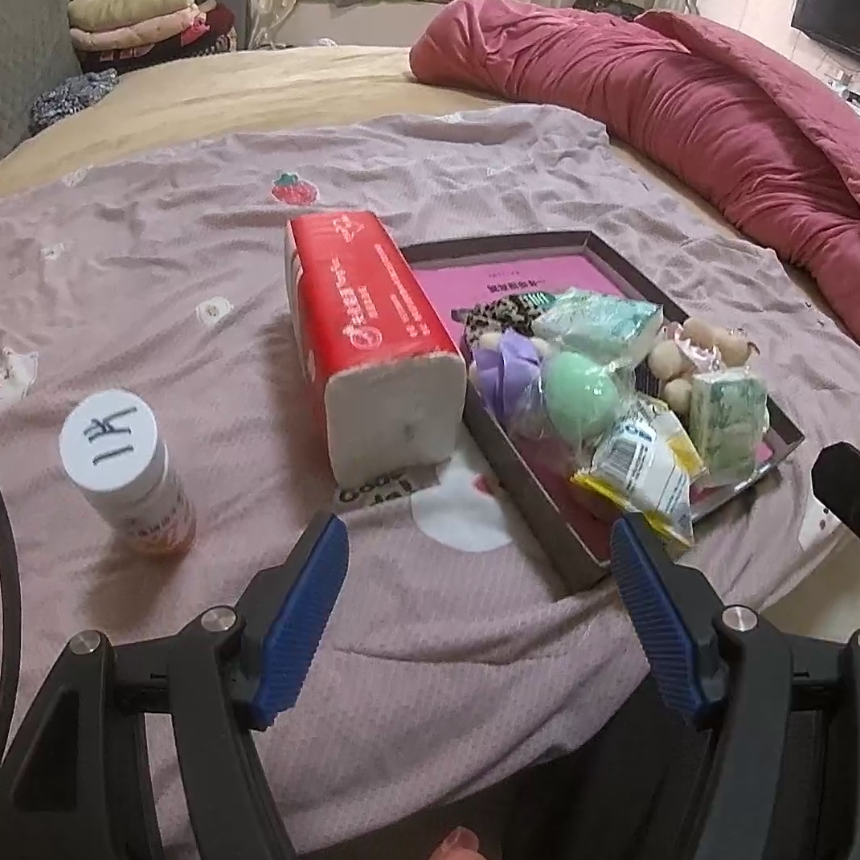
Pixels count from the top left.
Does the photo show a rolled pink duvet?
Yes.
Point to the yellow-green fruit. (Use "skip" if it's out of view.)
skip
